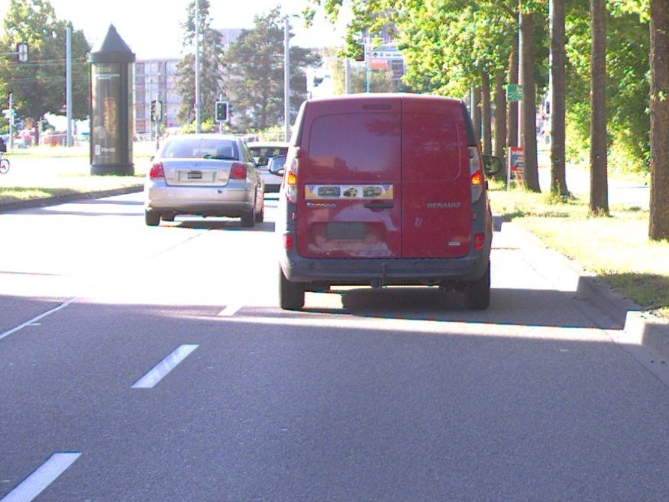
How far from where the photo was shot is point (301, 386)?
1513 centimetres

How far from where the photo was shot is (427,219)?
67.2 ft

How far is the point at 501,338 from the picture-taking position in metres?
18.4

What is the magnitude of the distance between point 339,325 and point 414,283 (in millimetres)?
946

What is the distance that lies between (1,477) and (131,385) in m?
3.88

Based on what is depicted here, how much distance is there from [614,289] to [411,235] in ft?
9.91

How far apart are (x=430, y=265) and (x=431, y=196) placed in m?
0.53

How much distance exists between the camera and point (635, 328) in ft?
64.2

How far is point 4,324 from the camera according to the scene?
19814mm

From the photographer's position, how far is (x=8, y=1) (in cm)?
5608

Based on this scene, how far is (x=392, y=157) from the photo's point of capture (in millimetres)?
20448

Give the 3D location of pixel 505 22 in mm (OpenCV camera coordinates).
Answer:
(4736, -6260, 71965)

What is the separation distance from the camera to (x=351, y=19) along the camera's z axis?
79.6 m

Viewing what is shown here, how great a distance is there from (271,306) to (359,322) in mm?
2008

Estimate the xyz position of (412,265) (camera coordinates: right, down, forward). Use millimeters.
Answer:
(613, 110, 20461)

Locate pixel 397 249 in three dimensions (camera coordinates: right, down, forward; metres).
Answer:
(0.49, -0.01, 20.50)

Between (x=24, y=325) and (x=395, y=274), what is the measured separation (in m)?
2.93

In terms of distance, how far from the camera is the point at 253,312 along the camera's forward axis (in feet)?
68.4
